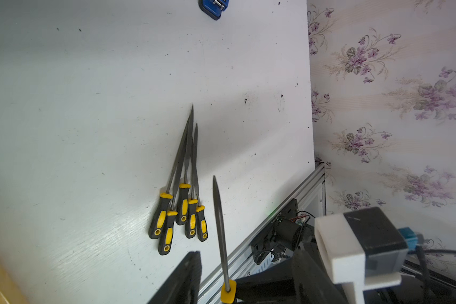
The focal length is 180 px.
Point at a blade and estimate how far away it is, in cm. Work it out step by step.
Position in the image: (190, 124)
Opposite edges: (184, 182), (193, 107)
Span in pixels = √((193 - 184)² + (182 - 107)²) = 76 px
Actual span ≈ 11.3 cm
Depth = focal length × actual span / span in pixels = 180 × 11.3 / 76 = 26.8 cm
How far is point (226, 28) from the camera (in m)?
0.311
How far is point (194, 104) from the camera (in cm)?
28.5
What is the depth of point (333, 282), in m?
0.118
